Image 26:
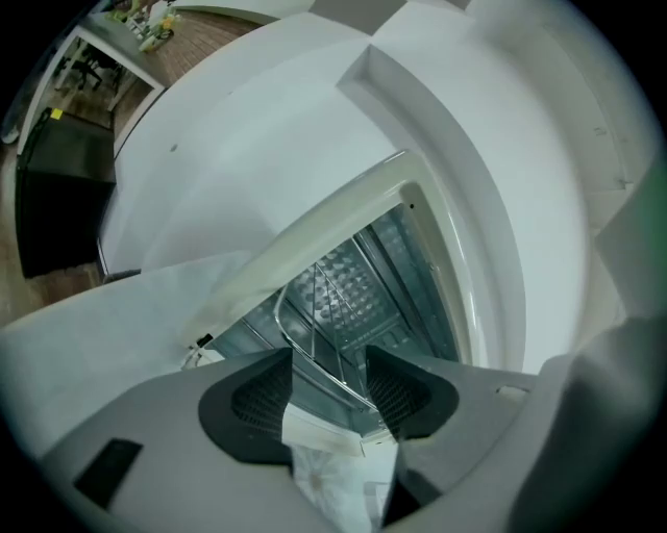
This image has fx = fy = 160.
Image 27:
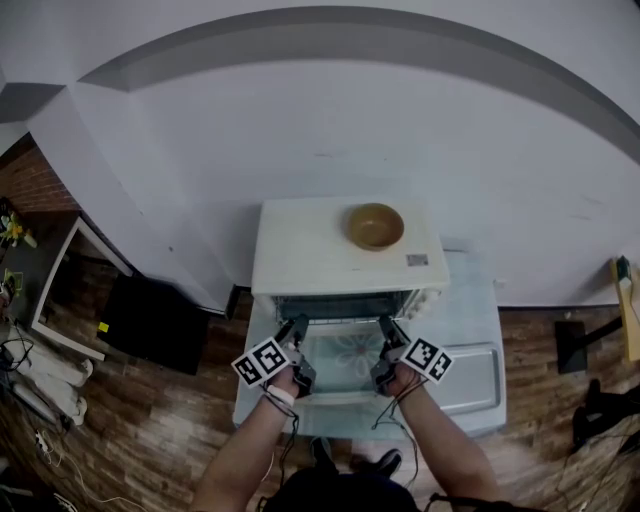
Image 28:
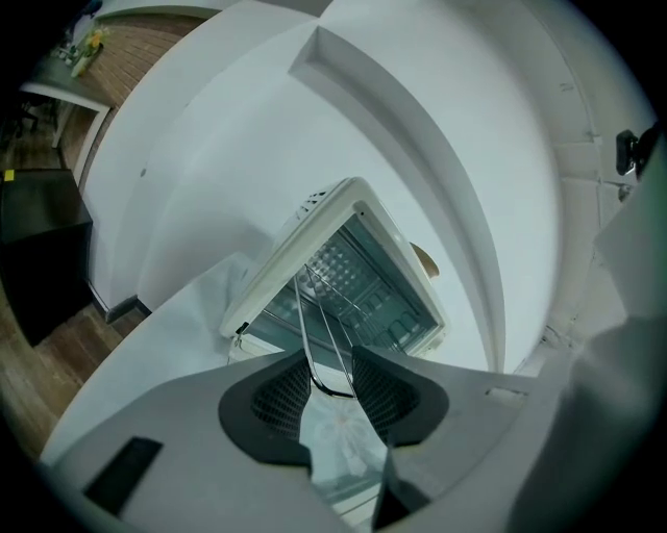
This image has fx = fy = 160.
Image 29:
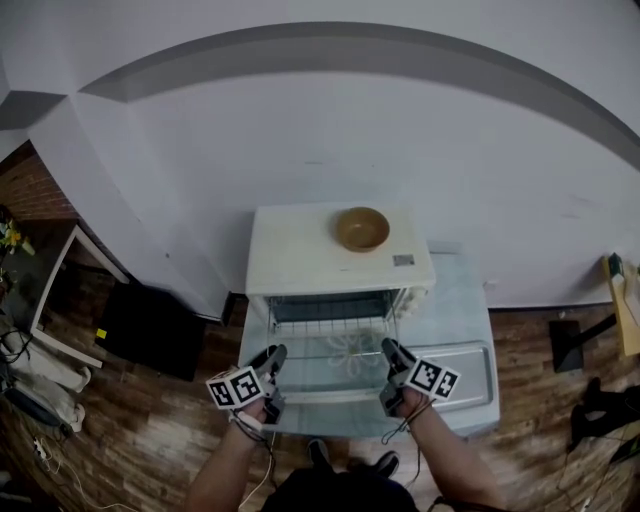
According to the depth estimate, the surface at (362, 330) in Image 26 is 412mm from the camera.
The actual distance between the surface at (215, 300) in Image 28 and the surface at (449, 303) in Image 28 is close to 1036mm.
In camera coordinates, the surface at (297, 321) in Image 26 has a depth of 337mm.
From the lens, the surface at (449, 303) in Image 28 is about 773mm away.
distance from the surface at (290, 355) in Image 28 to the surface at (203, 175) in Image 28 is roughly 654mm
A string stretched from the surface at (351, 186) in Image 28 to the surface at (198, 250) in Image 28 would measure 615mm.
